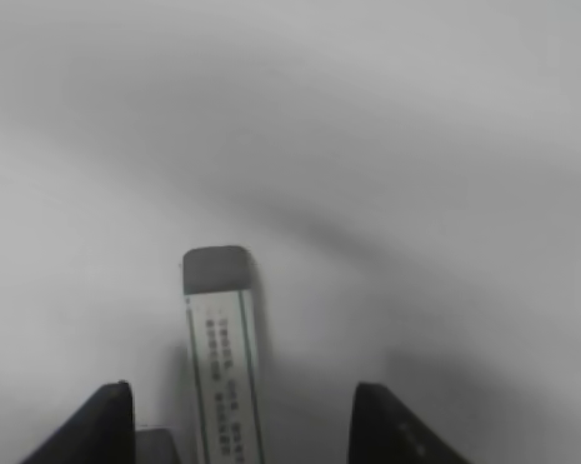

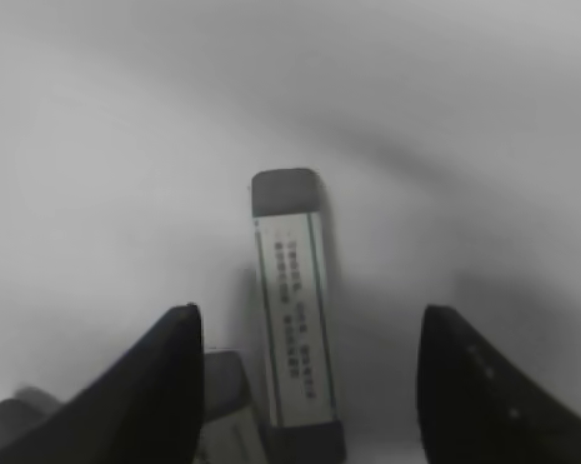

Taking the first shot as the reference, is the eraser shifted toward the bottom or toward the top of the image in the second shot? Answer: toward the top
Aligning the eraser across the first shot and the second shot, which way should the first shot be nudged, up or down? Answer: up
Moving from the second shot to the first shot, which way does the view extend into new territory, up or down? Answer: up
